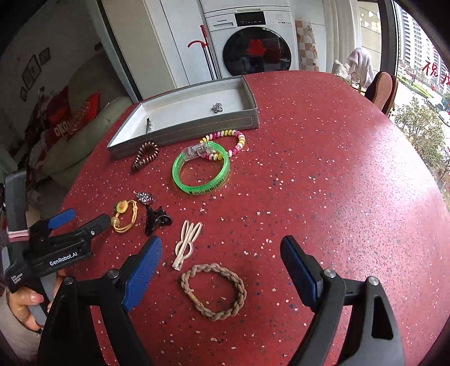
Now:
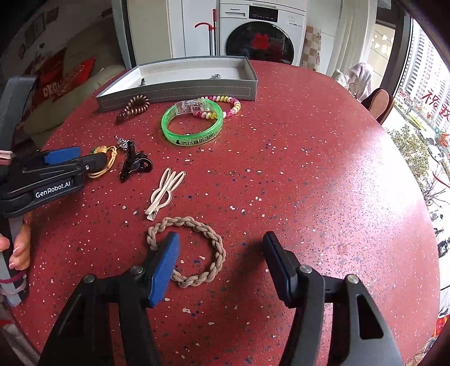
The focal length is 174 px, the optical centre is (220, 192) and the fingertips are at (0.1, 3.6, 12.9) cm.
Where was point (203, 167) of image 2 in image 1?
[217, 215]
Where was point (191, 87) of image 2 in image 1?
[195, 127]
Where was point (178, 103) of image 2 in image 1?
[185, 150]
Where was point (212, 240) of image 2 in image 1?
[234, 283]
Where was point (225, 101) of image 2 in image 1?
[230, 135]
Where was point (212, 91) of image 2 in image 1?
[215, 127]
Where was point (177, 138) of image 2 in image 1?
[189, 189]
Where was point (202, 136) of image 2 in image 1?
[212, 185]
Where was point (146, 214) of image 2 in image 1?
[173, 266]
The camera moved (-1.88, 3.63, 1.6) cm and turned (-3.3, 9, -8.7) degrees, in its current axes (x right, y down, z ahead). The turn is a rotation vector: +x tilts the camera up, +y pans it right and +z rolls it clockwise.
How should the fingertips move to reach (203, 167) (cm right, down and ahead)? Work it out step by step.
In image 1: (217, 215)
Lens distortion: small
Corrected for the turn = (217, 215) rotated by (3.3, -9, 8.7) degrees = (187, 202)
Parallax in y = 202 - 167 = 35 px
Pixels from centre = 202 - 192 = 10 px
Depth = (focal length × move down - pixels from centre × move ahead) / parallax = (174 × 3.63 - 10 × 1.6) / 35 = (631.62 - 16) / 35 = 615.62 / 35 = 17.6 cm
Right of the camera = (x - centre x) × depth / focal length = (203 - 220) × 17.6 / 174 = -1.7 cm
Down from the camera = (y - centre y) × depth / focal length = (167 - 192) × 17.6 / 174 = -2.5 cm
From the fingertips = (right, down, depth) - fingertips = (-1.7, -2.5, 17.6) - (0.1, 3.6, 12.9) = (-1.8, -6.1, 4.7) cm
Between the fingers? no
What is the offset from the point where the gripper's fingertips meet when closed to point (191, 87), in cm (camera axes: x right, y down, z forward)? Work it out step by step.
In image 1: (195, 127)
Lens distortion: too large to triangulate
Estimated depth ≈ 23.0 cm
Right of the camera ≈ -4.4 cm
Down from the camera ≈ -16.1 cm
From the fingertips = (right, down, depth) - fingertips = (-4.4, -16.1, 23.0) - (0.1, 3.6, 12.9) = (-4.5, -19.7, 10.1) cm
Between the fingers? no
